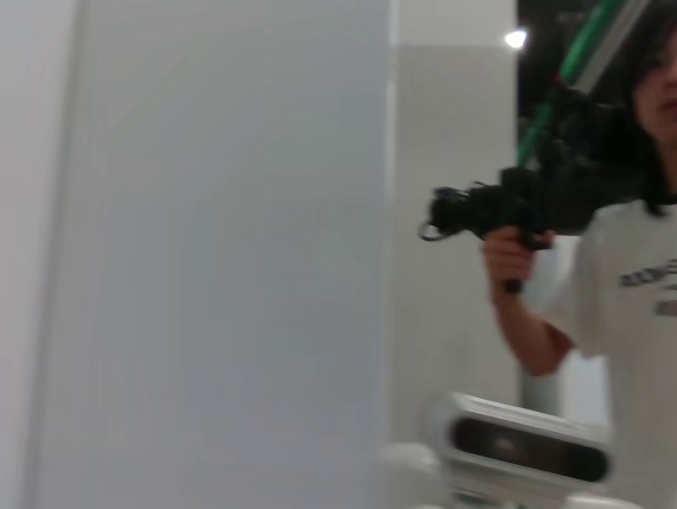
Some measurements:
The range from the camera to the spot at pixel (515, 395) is 1.627m.
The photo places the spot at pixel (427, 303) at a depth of 1.687m.
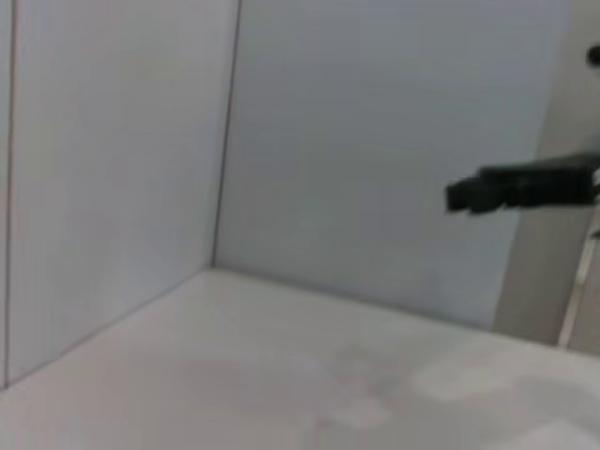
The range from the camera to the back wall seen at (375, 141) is 0.717m.
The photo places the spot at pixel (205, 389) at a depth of 0.494m.
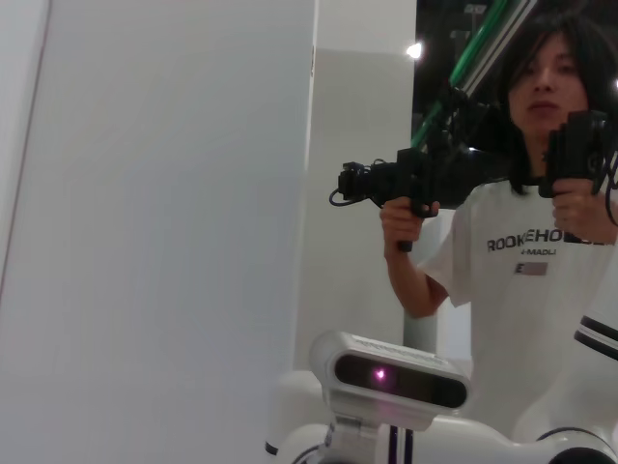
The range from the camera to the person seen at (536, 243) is 1.029m.
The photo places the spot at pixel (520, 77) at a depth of 1.004m.
